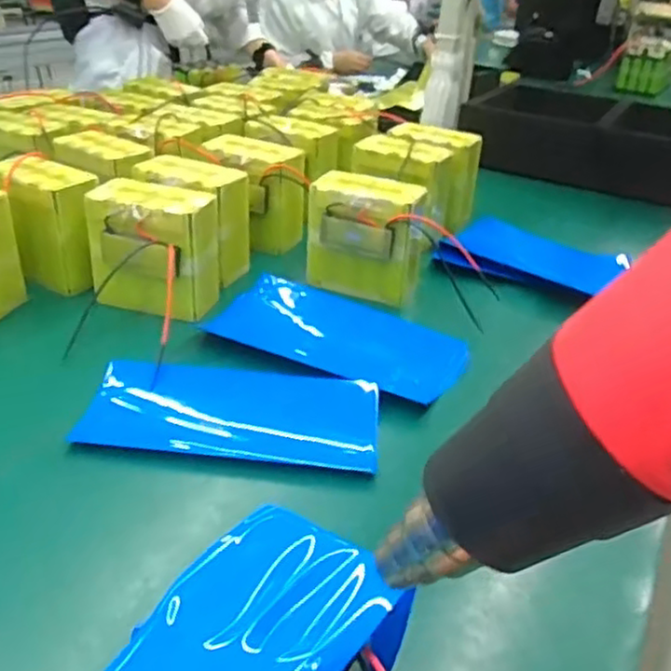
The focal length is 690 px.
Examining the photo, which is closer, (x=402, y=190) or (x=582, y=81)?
(x=402, y=190)

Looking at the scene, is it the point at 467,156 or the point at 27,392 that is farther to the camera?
the point at 467,156

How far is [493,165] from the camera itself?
4.865ft

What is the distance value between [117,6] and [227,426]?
1.12 m

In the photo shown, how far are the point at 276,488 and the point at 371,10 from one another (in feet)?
6.78

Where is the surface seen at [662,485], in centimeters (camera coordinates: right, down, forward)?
(9.0, 4.1, 19.1)

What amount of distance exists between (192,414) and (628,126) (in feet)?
3.45

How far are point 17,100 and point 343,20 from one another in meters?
1.34

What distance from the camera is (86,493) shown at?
2.101 feet

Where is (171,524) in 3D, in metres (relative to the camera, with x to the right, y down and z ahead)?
(-0.149, 0.171, 0.629)

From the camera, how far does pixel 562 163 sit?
140.1 cm

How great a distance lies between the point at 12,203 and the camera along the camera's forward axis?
0.84m

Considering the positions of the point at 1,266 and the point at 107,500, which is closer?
the point at 107,500

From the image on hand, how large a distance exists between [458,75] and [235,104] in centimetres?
51.0

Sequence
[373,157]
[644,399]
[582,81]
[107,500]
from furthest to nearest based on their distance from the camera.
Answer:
[582,81]
[373,157]
[107,500]
[644,399]

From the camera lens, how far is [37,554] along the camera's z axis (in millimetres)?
581

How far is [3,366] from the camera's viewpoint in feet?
2.48

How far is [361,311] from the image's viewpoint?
0.85m

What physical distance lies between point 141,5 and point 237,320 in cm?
96.7

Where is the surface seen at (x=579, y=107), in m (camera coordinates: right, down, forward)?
(0.525, -0.491, 1.496)

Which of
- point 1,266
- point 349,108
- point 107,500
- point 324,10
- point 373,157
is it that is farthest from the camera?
point 324,10

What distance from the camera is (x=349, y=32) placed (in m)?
2.26

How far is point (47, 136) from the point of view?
102.9 centimetres
